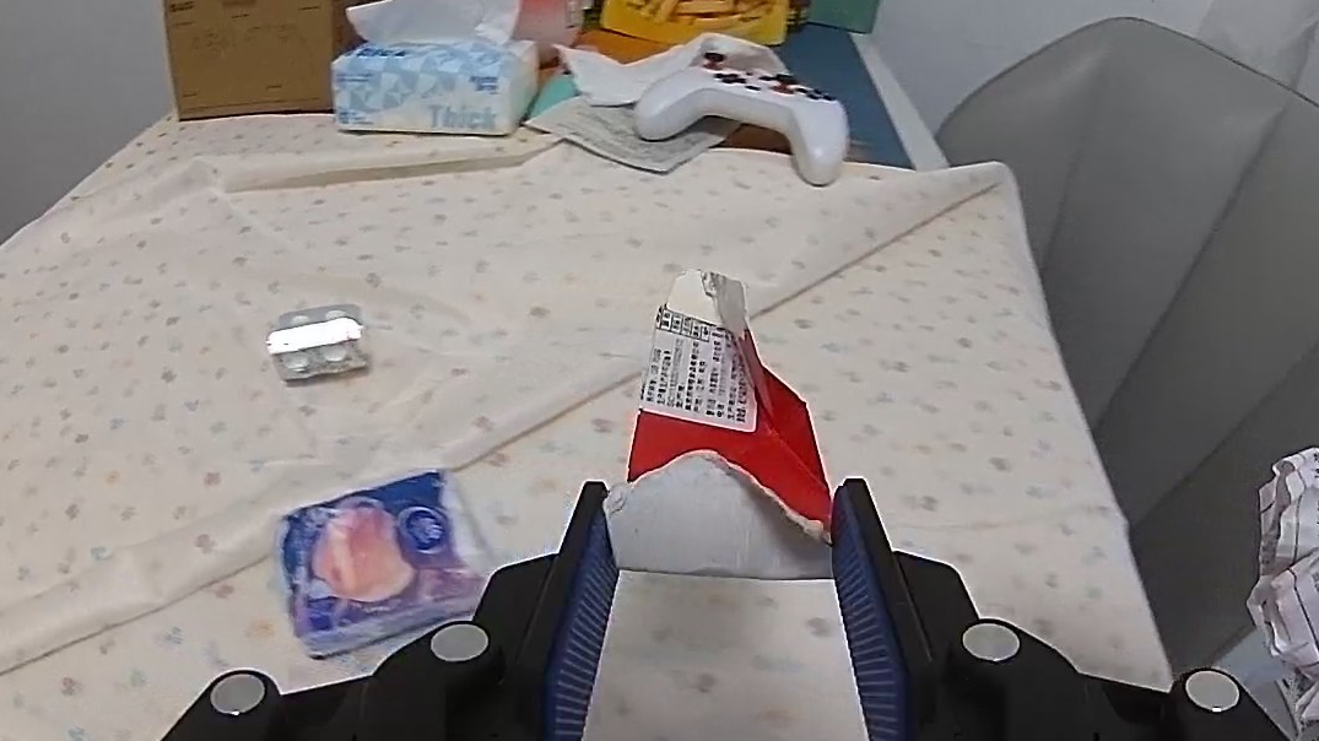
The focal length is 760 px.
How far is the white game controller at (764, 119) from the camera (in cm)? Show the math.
Actual size ≈ 14.8 cm
Opposite edges: (648, 88), (847, 142)
Size in pixels = √((847 − 648)² + (142 − 88)²) = 206 px
Depth = focal length × actual size / size in pixels = 760 × 14.8 / 206 = 54.6 cm
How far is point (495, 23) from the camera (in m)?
0.503
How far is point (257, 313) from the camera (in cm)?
33.7
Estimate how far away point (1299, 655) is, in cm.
10.7
